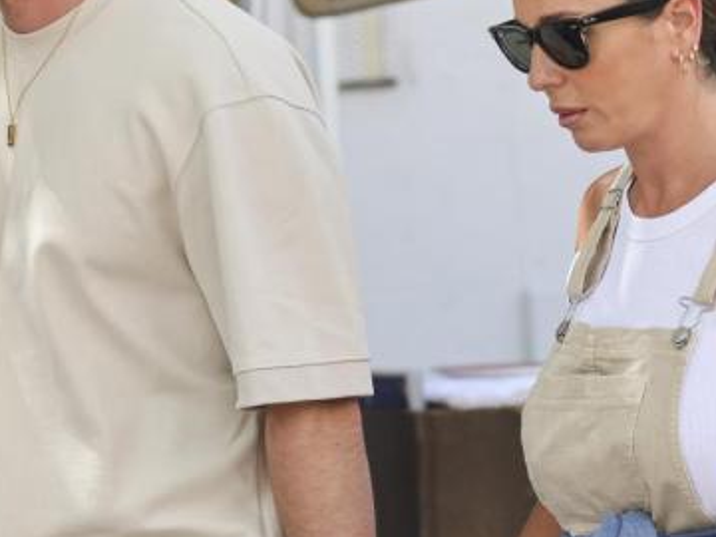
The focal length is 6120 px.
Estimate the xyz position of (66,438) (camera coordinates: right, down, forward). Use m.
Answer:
(-0.28, 0.16, 5.82)

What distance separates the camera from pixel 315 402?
5.83m

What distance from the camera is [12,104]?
6.12 metres

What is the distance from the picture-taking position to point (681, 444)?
5632 millimetres

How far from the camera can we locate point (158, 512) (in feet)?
19.0

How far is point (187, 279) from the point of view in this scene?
19.5ft

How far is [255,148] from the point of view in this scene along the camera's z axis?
231 inches

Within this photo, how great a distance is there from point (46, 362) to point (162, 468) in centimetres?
16

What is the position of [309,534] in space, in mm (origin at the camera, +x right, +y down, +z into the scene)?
(-46, 252, 5808)

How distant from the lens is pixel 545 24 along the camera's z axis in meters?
5.91

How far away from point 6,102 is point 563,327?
2.01 ft

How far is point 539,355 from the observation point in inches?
807

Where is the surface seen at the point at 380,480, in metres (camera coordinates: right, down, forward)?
(0.04, 0.36, 10.32)

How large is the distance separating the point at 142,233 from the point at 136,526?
0.99 ft

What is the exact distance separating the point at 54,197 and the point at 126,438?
0.25 metres

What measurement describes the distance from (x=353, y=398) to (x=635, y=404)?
346 mm

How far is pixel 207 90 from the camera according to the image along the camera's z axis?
5.90 m

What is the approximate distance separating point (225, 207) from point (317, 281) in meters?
0.16
